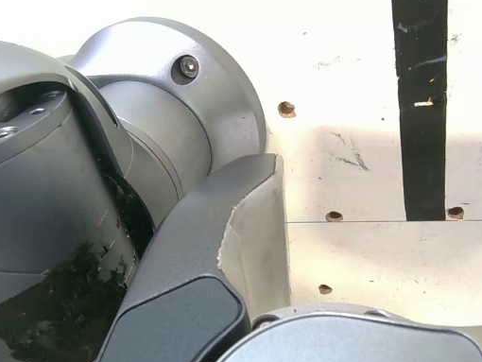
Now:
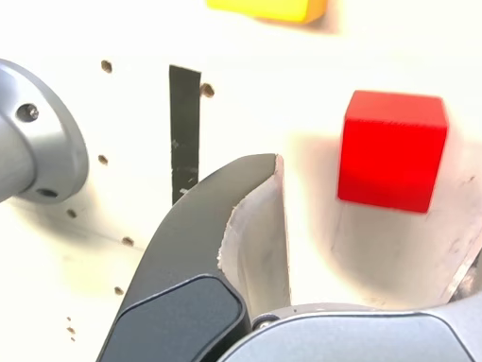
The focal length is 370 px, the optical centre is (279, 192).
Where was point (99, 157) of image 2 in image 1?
[280, 107]
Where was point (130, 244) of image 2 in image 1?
[338, 219]
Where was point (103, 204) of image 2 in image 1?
[293, 175]
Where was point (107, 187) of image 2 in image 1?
[297, 148]
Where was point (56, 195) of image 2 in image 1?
hidden
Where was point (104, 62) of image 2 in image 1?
out of view
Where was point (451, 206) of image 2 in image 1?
out of view
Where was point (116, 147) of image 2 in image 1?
[306, 80]
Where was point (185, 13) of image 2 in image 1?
out of view
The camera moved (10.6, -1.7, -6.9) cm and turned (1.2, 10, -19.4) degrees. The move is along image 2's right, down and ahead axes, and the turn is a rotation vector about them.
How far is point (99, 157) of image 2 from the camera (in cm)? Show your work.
Match in image 1: (280, 107)
Lens distortion: small
Without the rotation = (280, 107) rotated by (-1.2, -10, 19.4) degrees = (243, 109)
Parallax in x = 243 − 99 = 144 px
Pixels from centre = 243 − 279 = -36 px
Depth = (focal length × move right − pixels from centre × move ahead) / parallax = (370 × 10.6 − (-36) × (-6.9)) / 144 = (3922 − 248.4) / 144 = 3673.6 / 144 = 25.5 cm
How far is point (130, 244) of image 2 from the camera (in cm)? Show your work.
Match in image 1: (338, 219)
Lens distortion: small
Without the rotation = (338, 219) rotated by (-1.2, -10, 19.4) degrees = (261, 234)
Parallax in x = 261 − 130 = 131 px
Pixels from centre = 261 − 279 = -18 px
Depth = (focal length × move right − pixels from centre × move ahead) / parallax = (370 × 10.6 − (-18) × (-6.9)) / 131 = (3922 − 124.2) / 131 = 3797.8 / 131 = 29.0 cm
